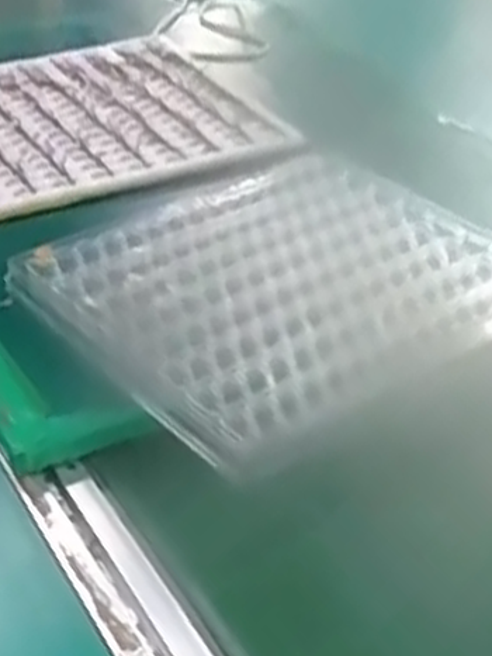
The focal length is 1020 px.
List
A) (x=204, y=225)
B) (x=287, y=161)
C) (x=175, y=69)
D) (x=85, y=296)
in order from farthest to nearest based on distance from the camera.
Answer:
(x=175, y=69) → (x=287, y=161) → (x=204, y=225) → (x=85, y=296)

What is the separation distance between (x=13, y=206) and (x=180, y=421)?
0.941ft

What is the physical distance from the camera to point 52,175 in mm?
800

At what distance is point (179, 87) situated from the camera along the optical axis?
955 mm

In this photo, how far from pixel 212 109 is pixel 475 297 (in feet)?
1.136

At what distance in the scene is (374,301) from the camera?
0.669 meters

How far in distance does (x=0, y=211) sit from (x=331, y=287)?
253 millimetres

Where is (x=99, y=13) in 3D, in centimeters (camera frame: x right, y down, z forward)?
(-23.9, -49.8, 170.4)

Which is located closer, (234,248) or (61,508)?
(61,508)

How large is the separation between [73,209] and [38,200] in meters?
0.031

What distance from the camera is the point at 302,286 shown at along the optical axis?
2.212ft

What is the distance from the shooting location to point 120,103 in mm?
920

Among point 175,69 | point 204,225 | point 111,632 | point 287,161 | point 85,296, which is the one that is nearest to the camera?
point 111,632

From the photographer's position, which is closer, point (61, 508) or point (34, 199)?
point (61, 508)

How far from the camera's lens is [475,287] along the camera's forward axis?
2.244 feet

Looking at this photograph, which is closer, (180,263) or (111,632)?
(111,632)

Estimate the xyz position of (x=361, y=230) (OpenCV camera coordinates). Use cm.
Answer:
(7.9, -6.6, 73.6)

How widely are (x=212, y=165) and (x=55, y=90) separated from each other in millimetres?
202

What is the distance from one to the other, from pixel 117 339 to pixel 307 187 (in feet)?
0.804

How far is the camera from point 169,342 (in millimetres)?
605

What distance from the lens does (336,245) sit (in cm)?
71.7

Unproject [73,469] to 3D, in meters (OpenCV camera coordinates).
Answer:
(-0.095, 0.077, 0.551)

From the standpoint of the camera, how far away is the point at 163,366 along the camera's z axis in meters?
0.583
